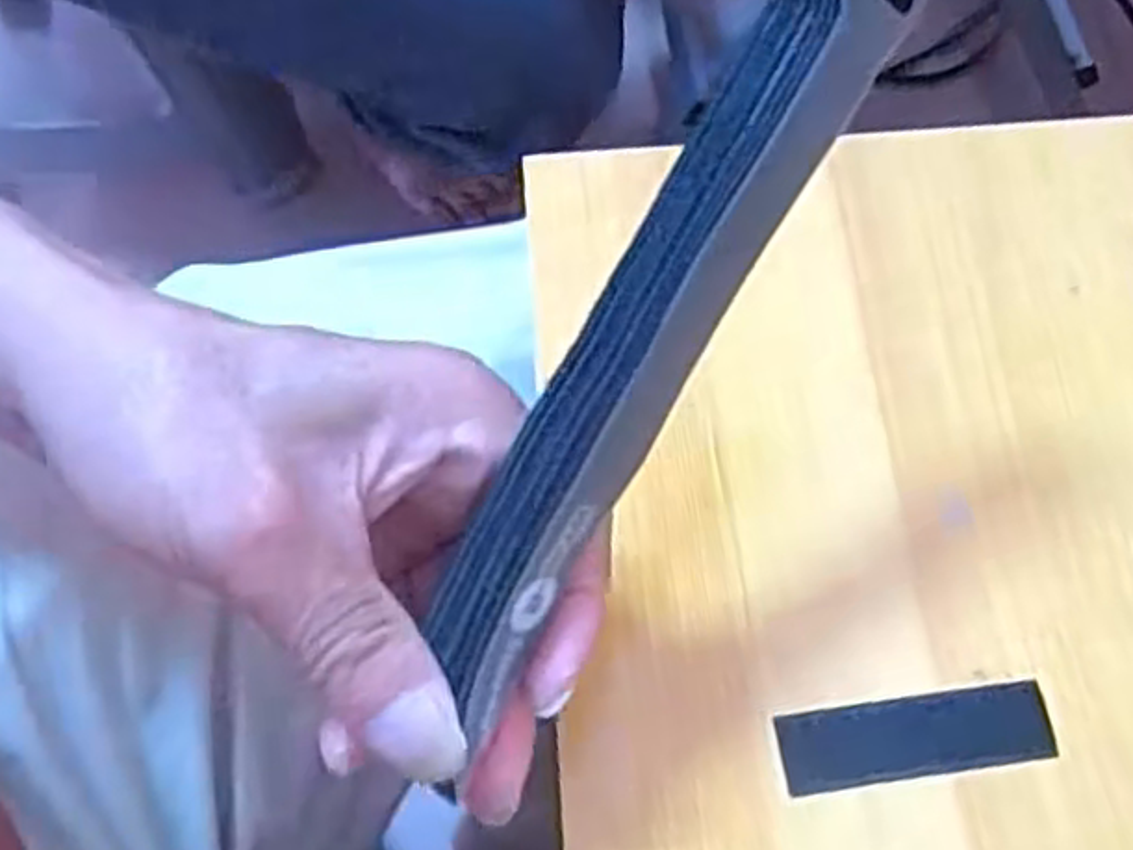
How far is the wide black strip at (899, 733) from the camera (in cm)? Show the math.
Edge pixels: (779, 758), (1049, 716)
Actual size ≈ 6.9 cm
Size in the image = √((1049 − 779)² + (758 − 716)²) = 273 px
Focal length ≈ 1170 px
Distance = focal length × actual size ÷ size in the image = 1170 × 6.9 ÷ 273 = 29.6 cm
